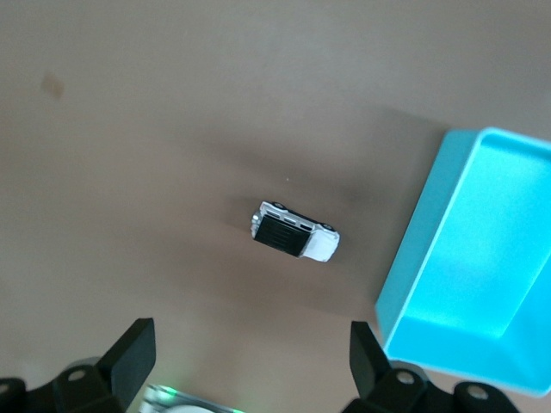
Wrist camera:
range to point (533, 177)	46.7 cm
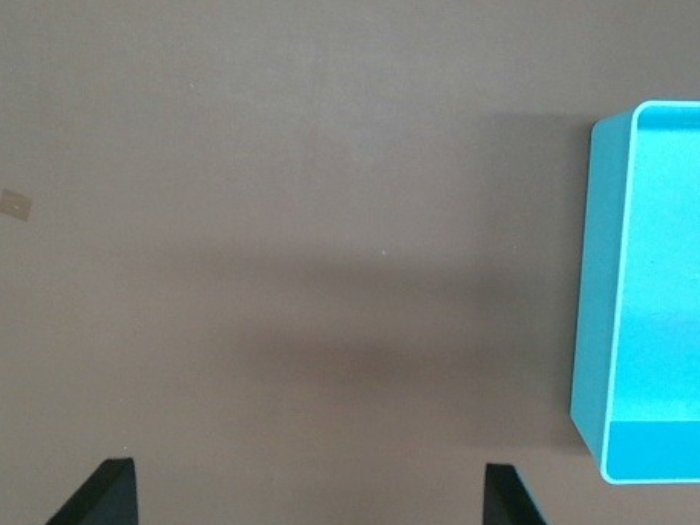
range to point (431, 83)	54.6 cm
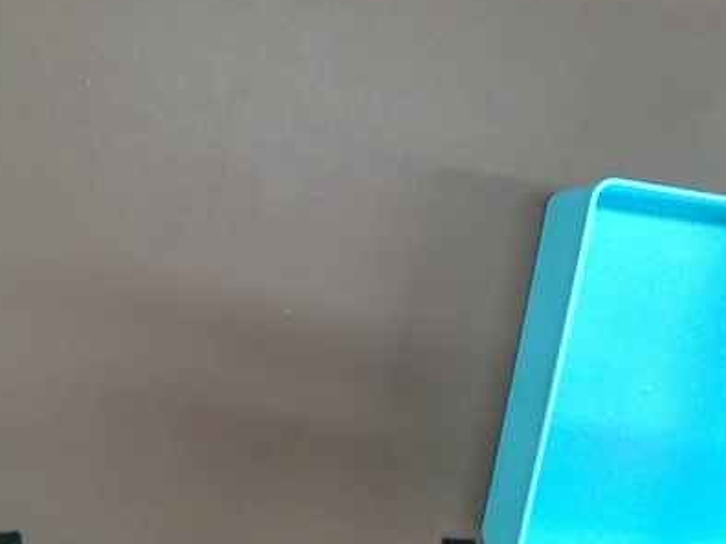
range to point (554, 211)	56.7 cm
